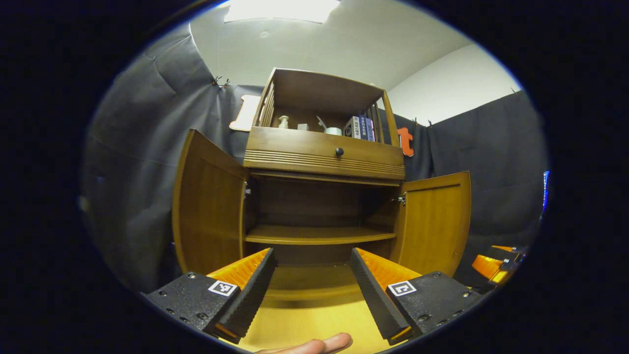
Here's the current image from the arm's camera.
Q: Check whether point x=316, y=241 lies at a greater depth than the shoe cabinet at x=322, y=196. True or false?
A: false
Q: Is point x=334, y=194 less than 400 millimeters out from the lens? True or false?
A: false
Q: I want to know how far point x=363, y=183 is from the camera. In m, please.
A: 0.487
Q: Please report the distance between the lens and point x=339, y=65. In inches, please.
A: 55.6
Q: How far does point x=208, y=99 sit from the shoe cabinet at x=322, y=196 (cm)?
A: 96.1
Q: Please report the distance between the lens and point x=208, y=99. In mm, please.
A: 681
